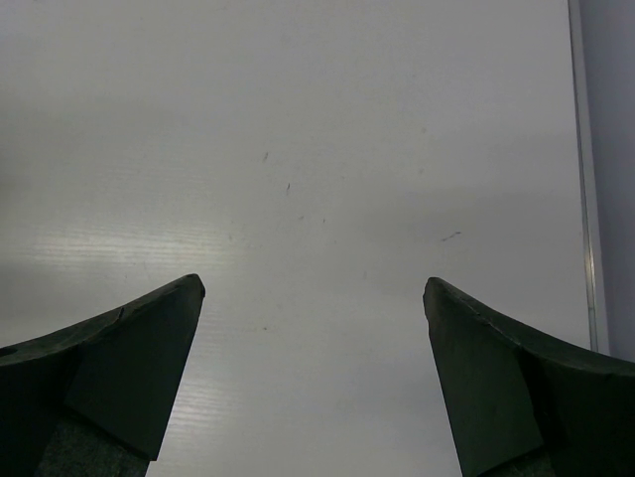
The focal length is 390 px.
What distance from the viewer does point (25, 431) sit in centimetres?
6.5

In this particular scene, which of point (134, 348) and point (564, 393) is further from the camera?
point (134, 348)

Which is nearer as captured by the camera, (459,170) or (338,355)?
(338,355)

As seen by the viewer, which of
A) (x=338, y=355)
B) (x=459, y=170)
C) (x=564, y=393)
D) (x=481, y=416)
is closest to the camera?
(x=564, y=393)

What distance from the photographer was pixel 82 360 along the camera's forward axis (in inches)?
3.10

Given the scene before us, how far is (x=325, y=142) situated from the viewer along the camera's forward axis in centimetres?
35.5

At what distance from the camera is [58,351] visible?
0.08 metres

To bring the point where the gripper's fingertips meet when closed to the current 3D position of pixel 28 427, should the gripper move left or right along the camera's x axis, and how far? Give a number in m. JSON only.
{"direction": "left", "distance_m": 0.045}

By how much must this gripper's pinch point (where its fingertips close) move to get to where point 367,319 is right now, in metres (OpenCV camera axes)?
(0.041, 0.052, 0.183)

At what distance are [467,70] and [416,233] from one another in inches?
6.58

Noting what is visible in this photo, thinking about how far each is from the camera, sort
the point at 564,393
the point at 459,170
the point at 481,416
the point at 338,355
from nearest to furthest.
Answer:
1. the point at 564,393
2. the point at 481,416
3. the point at 338,355
4. the point at 459,170

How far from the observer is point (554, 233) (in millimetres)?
347

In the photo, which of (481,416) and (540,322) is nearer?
(481,416)

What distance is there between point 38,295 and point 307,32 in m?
0.34

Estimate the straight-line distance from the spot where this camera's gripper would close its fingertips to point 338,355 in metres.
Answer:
0.20

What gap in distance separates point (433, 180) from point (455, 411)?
0.27m

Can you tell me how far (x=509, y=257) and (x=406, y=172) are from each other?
4.66 inches

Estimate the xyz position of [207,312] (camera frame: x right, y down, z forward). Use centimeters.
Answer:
(-10.0, 6.5, 33.0)

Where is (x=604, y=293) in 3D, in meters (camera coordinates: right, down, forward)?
(0.251, 0.051, 0.346)

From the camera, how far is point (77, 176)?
0.35m

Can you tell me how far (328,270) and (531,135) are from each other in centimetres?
22.7

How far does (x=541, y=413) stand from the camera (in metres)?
0.07

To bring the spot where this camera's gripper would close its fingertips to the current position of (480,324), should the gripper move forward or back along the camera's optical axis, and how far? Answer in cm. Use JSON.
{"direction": "back", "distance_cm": 5.3}

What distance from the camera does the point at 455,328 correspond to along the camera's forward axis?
0.11m

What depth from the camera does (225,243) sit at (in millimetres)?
340

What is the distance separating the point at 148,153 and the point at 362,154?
0.637ft

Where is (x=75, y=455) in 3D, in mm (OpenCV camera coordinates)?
(-51, 45, 78)
